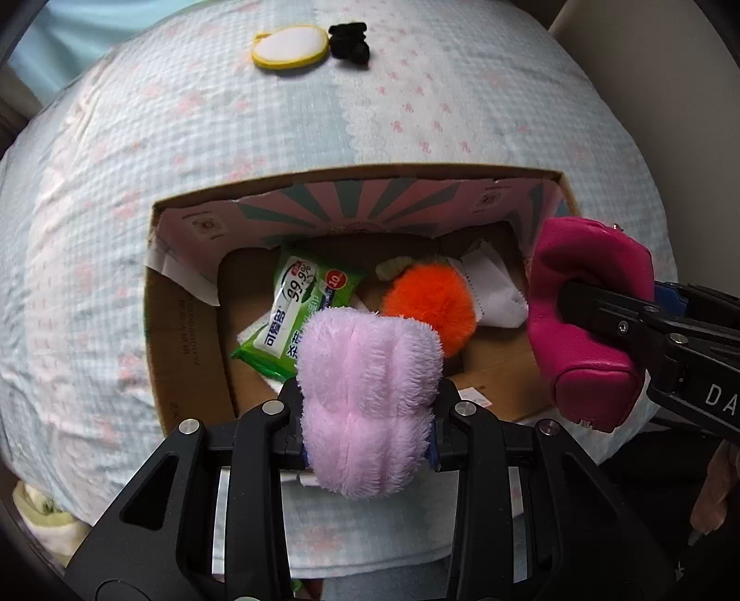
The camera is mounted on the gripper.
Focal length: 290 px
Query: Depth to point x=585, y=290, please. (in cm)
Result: It's roughly 8.7cm from the lens.
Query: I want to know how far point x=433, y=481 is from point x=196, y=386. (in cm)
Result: Close to 21.8cm.
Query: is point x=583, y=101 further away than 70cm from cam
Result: no
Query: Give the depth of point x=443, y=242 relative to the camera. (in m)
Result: Its depth is about 0.251m.
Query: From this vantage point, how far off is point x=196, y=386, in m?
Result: 0.166m, roughly.
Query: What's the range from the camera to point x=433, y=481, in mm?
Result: Point x=433, y=481 sits about 214mm away.
